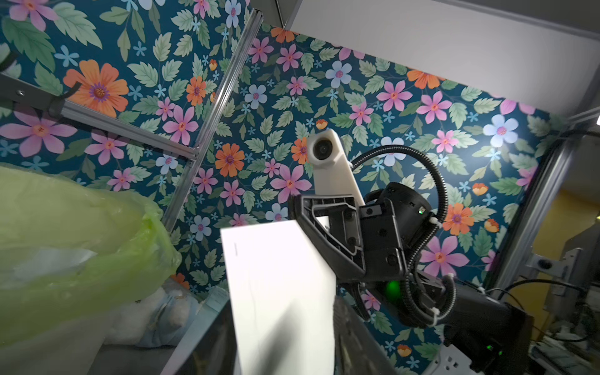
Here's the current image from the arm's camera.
[request] In the tool frame, what is the left/right and up/down move toward the plain white receipt located at [279, 292]? [centimetres]
[reply] left 0.5 centimeters / up 0.2 centimeters
[request] How far off is the plain white receipt located at [279, 292] from whoever took this picture?
a: 10.0 centimeters b: 17.9 centimeters
[reply] a
